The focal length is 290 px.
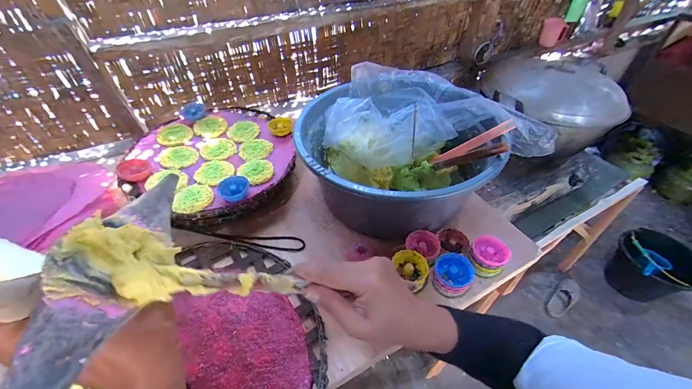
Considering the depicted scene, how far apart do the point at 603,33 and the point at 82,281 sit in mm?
2249

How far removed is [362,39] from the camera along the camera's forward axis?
1.06 m

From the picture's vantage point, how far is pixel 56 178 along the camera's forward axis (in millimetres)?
682

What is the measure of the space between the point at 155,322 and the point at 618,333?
6.194ft

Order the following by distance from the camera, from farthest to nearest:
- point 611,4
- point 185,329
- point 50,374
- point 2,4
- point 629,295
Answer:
point 611,4 → point 629,295 → point 2,4 → point 185,329 → point 50,374

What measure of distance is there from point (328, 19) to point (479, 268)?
2.865 feet

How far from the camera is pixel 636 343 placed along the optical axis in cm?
132.1

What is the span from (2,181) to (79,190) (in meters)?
0.25

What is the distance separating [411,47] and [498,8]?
1.279 ft

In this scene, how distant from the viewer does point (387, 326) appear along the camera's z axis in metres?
0.26

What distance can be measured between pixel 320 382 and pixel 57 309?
347mm

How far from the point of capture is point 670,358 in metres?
1.27

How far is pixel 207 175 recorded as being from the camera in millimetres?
622

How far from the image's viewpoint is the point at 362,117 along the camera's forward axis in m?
0.69

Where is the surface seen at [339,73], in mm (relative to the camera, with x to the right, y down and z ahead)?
(-23, -456, 1095)

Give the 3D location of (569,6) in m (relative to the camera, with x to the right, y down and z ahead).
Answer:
(1.090, -0.919, 1.420)

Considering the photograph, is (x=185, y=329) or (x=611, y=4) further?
(x=611, y=4)

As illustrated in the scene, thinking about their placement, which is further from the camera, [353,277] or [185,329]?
[185,329]

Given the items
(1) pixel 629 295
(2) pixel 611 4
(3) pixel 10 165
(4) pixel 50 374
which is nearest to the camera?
(4) pixel 50 374

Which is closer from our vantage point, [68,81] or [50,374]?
[50,374]

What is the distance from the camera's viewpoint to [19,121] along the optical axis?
30.56 inches

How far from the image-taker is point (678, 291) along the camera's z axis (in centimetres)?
125.1

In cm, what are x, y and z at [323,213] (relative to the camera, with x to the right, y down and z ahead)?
(-5.1, 4.2, 65.1)
